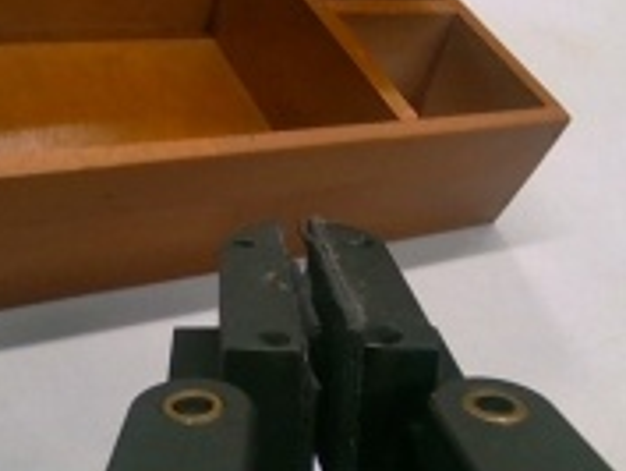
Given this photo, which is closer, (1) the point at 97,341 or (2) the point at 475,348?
(1) the point at 97,341

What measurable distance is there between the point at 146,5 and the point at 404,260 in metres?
0.140

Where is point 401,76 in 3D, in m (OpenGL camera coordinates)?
(0.032, 0.060, -0.300)

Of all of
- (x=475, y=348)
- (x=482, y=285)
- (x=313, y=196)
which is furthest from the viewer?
(x=482, y=285)

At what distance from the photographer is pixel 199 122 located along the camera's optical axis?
27.8 centimetres

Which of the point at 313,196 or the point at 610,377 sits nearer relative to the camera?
the point at 313,196

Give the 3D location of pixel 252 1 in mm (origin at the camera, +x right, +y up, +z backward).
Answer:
(-23, 86, -289)

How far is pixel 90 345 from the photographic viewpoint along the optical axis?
0.201 meters

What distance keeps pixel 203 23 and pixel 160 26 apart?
0.018m

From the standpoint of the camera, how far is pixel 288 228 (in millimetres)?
234

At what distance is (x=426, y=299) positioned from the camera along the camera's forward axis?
0.847 feet

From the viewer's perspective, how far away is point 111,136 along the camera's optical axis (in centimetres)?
25.7

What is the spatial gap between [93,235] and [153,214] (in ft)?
0.054

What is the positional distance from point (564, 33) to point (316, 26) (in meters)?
0.226

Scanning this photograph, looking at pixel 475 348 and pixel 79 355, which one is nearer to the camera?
pixel 79 355

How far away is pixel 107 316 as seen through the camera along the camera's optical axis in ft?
0.687

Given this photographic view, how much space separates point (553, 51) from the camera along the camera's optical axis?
1.379 feet

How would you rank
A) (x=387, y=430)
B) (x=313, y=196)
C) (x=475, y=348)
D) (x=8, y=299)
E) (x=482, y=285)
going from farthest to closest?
(x=482, y=285)
(x=475, y=348)
(x=313, y=196)
(x=8, y=299)
(x=387, y=430)

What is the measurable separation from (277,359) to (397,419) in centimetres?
1.4

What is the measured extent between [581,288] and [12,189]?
208 millimetres

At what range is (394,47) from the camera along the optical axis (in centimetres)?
28.8

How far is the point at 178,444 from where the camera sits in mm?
66

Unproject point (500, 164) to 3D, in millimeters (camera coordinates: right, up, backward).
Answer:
(61, 23, -266)
